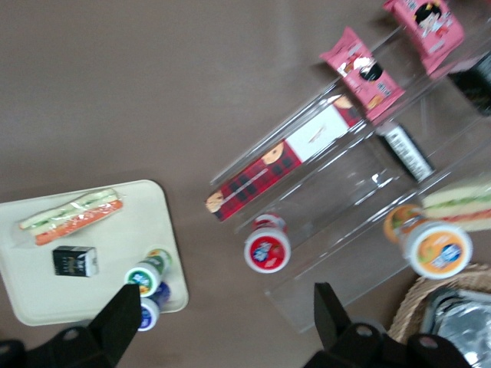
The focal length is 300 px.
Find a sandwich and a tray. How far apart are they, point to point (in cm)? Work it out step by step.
Sandwich: at (48, 225), depth ≈ 48.4 cm
Tray: at (44, 298), depth ≈ 61.2 cm
Offset across the image ≈ 19.6 cm
Depth offset = 61.2 − 48.4 = 12.8 cm
Total distance = √(offset across the image² + depth offset²) = √(19.6² + 12.8²) = 23.4 cm
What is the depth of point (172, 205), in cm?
54.6
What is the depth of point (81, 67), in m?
0.515
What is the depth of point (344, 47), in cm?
40.9
